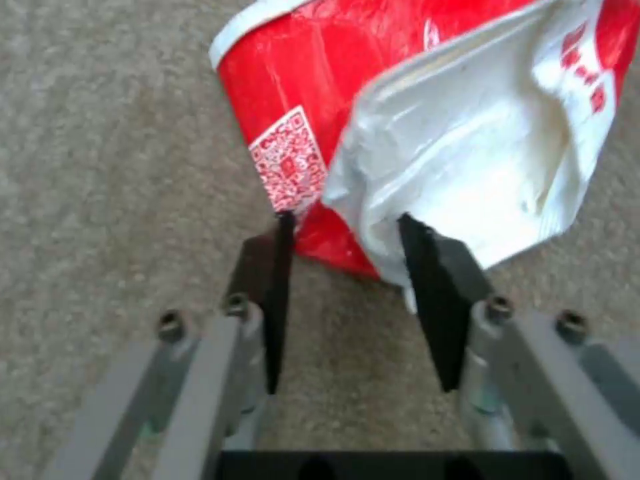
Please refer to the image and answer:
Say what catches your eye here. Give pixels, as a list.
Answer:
- crumpled paper packet [427,127]

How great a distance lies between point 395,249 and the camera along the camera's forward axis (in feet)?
0.470

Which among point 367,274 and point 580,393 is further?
point 367,274

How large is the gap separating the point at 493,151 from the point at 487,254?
36mm

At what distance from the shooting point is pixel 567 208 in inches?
6.19

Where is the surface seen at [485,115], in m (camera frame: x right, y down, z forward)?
(0.077, -0.043, 0.150)

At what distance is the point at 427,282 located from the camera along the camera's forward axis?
0.108 metres

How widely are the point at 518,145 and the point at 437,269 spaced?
0.085m

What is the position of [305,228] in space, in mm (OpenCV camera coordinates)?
(-7, -5, 159)

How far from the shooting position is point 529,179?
6.06 inches

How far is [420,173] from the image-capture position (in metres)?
0.144

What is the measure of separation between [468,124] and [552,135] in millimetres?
41

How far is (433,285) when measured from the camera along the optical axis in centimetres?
10.3

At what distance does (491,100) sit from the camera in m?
0.149

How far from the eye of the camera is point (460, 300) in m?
0.089
